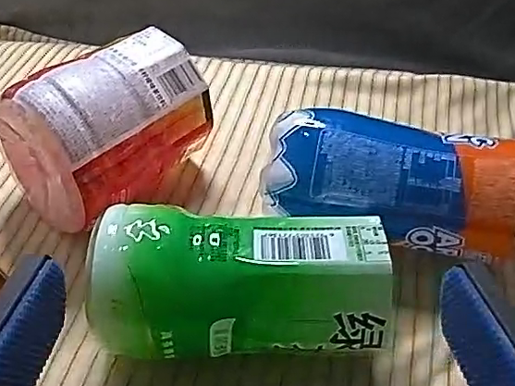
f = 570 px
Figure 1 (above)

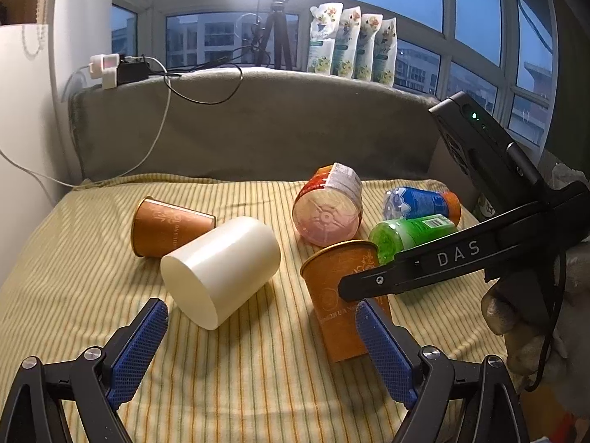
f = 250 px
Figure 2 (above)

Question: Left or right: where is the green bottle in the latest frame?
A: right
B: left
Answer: A: right

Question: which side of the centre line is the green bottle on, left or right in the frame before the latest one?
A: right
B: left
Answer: B: left

